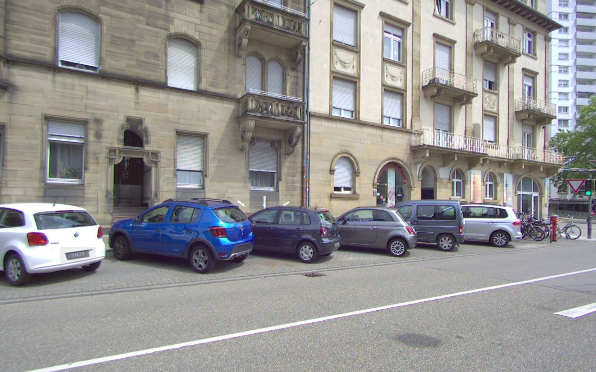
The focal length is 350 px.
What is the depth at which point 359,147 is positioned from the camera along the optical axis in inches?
734

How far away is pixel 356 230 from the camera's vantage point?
11.7m

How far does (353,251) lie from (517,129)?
2229cm

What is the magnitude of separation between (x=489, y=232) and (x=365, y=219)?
6.25 m

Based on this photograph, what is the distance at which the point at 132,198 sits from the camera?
15384mm

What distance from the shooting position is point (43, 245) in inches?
254

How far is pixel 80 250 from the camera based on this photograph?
7.01 m

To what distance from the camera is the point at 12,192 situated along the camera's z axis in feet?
35.9

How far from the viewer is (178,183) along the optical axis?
13.9 m

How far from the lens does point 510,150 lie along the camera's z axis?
2572cm

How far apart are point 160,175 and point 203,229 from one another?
247 inches

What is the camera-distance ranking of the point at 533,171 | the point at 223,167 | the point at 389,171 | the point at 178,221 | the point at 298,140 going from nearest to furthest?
the point at 178,221
the point at 223,167
the point at 298,140
the point at 389,171
the point at 533,171

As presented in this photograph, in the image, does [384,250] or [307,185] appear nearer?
[384,250]

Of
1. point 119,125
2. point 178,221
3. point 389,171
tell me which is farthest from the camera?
point 389,171

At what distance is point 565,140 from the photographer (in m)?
67.8

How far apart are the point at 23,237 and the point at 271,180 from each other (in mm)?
11099

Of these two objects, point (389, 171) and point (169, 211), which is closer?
point (169, 211)

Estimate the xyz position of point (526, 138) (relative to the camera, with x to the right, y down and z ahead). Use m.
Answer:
(17.99, -3.59, 28.46)

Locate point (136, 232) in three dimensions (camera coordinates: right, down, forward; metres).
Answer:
(-4.05, 1.12, 8.77)

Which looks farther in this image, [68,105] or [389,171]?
[389,171]

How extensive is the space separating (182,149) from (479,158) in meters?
19.6

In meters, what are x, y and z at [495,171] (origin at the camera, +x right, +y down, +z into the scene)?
(13.81, -0.96, 25.14)

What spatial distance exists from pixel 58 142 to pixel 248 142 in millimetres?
7006
